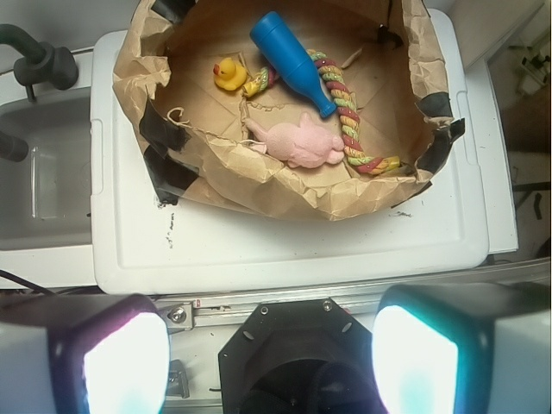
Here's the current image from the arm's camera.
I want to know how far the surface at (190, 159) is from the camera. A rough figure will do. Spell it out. One hundred ninety-three millimetres
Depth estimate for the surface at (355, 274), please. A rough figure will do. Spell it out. Two hundred eighty-five millimetres
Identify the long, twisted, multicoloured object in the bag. It is a piece of braided rope.
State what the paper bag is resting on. A white plastic lid or board
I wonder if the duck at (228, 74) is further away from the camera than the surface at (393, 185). Yep
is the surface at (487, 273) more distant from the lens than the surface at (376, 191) Yep
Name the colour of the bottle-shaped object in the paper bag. Blue
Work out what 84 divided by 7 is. 84 divided by 7 is 12.
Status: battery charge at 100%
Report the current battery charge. 100%
